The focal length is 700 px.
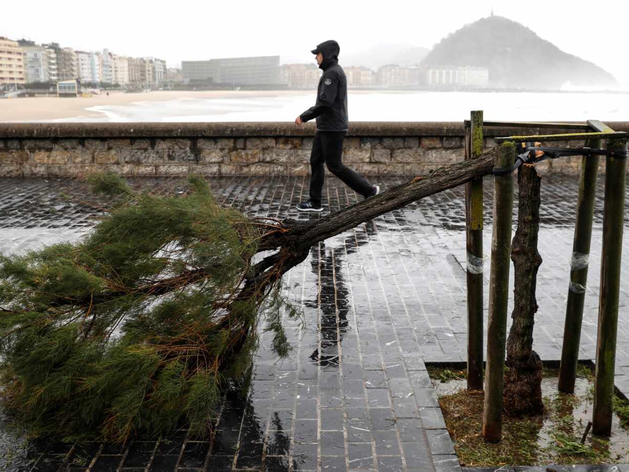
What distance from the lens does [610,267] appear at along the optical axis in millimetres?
3593

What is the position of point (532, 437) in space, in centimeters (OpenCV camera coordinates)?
(118, 109, 376)

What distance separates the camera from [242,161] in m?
12.7

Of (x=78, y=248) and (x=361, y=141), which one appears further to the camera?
(x=361, y=141)

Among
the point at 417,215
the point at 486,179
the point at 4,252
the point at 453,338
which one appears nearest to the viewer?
the point at 453,338

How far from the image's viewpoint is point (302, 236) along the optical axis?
4219mm

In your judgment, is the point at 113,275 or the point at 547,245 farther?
the point at 547,245

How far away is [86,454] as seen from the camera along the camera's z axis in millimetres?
3557

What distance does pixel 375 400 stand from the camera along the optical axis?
4.12m

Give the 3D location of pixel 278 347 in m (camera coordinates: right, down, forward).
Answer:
(-0.22, 0.69, 4.30)

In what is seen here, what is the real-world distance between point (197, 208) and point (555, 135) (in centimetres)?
195

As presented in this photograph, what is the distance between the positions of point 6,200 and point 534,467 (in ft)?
30.6

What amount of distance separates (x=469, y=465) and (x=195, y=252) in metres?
1.80

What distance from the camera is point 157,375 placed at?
3.68m

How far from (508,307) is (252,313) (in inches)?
106

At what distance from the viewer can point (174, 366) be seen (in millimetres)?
3620

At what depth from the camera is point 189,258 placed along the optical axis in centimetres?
389

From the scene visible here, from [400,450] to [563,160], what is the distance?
10.6 meters

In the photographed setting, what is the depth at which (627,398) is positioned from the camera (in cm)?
414

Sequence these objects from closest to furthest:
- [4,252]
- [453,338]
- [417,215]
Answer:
[453,338]
[4,252]
[417,215]

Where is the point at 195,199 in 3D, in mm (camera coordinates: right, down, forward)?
(-708, -216, 4134)

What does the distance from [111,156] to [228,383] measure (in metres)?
9.31
